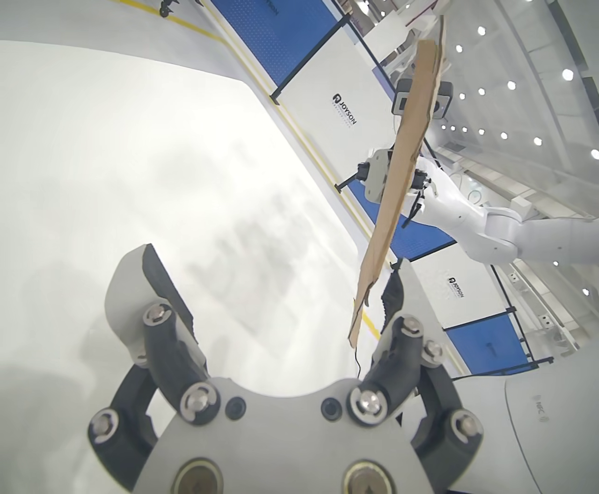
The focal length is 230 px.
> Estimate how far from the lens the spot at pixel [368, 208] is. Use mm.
3077
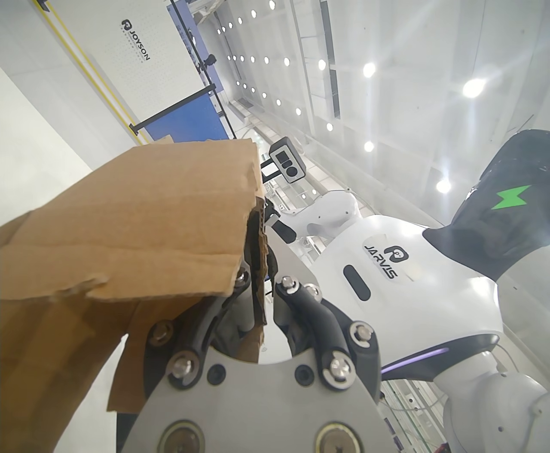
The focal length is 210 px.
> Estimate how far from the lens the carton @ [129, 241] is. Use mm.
67
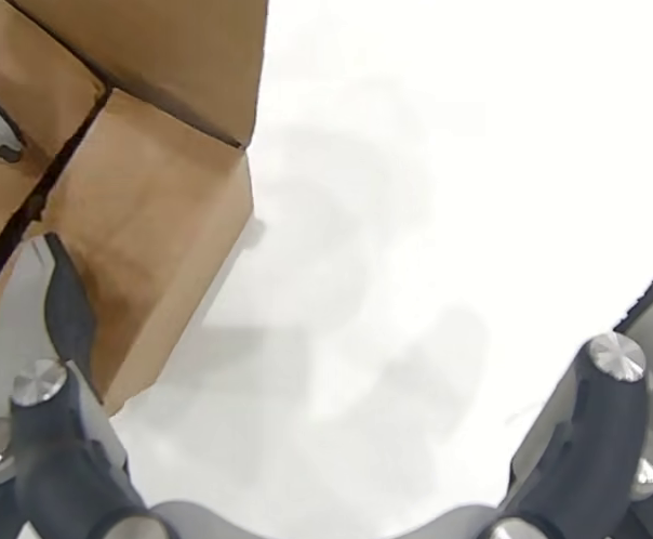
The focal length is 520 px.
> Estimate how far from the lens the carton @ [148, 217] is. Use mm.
126
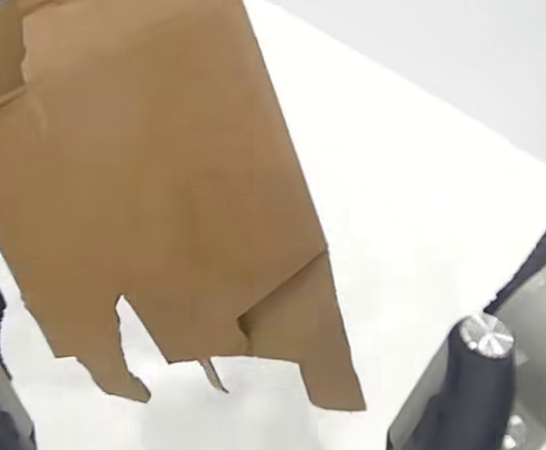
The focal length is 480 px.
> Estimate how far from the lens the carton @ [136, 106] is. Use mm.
142
